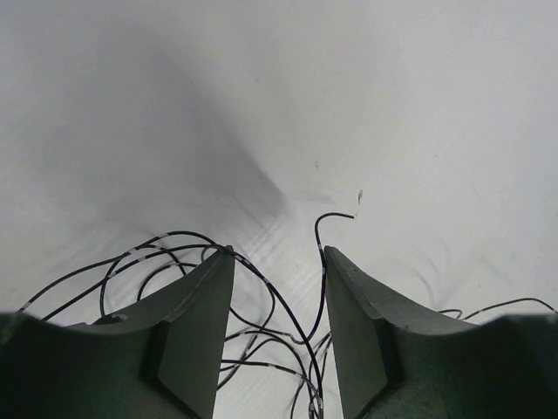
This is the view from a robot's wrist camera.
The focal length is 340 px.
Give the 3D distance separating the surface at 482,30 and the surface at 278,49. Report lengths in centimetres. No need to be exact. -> 13cm
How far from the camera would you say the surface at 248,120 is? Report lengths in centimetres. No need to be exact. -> 16cm
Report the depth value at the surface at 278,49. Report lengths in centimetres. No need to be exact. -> 16cm
